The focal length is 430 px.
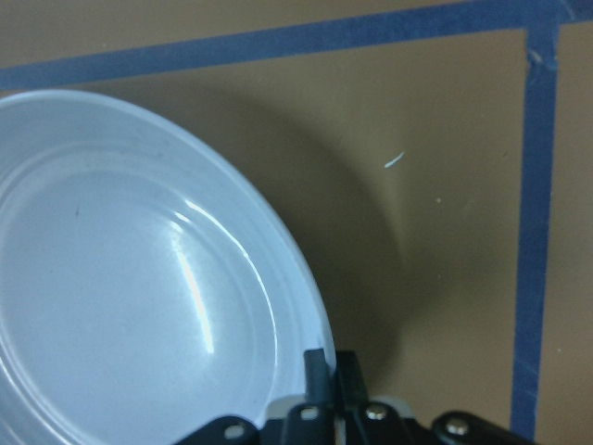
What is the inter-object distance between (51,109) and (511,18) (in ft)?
0.56

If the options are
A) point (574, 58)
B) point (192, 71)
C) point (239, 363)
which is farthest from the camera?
point (239, 363)

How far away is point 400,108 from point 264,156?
0.175 feet

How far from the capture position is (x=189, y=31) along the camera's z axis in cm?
16.0

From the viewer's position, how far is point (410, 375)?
17.9 cm

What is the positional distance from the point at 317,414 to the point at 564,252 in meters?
0.11

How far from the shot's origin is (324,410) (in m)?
0.12

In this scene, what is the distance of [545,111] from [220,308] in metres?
0.14

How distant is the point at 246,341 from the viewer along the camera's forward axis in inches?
7.32

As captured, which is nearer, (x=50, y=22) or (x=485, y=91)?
(x=485, y=91)

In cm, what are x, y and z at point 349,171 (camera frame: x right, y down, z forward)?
(1.9, -1.9, 16.2)

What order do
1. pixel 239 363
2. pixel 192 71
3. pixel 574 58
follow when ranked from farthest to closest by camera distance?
pixel 239 363 > pixel 192 71 > pixel 574 58

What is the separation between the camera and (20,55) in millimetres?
175

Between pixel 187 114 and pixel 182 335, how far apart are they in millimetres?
95

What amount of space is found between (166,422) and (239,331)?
0.06 m

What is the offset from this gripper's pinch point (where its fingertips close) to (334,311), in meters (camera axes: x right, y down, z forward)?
(0.003, -0.021, 0.018)

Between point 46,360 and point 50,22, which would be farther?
point 46,360

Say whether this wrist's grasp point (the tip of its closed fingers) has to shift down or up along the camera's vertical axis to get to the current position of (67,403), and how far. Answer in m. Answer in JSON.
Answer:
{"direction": "down", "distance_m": 0.030}

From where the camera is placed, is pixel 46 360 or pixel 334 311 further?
pixel 46 360

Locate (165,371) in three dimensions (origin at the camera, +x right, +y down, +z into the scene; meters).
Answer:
(-0.061, 0.068, 0.197)

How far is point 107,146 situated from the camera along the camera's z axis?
17.1 centimetres

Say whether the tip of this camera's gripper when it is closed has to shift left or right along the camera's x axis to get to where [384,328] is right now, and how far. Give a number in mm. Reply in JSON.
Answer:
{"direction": "right", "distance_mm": 24}

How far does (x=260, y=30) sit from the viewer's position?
155mm

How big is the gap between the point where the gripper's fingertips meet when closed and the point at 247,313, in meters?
0.04

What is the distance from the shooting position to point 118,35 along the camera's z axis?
0.17 m

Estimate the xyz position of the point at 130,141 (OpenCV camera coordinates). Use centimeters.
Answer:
(-6.6, -3.2, 16.9)

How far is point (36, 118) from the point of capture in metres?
0.17
